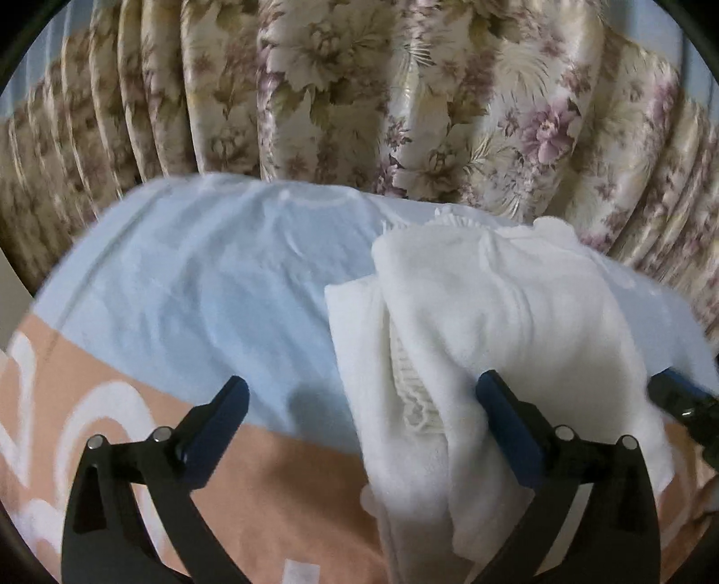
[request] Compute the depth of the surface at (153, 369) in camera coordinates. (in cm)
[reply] 12.6 centimeters
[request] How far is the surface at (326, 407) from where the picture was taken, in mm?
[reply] 132 millimeters
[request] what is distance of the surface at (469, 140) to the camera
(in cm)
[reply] 42.9 centimeters
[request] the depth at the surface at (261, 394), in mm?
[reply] 131 millimeters
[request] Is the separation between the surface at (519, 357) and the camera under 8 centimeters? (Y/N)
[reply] N
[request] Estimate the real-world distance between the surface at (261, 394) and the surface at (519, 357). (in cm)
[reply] 12.8 centimeters
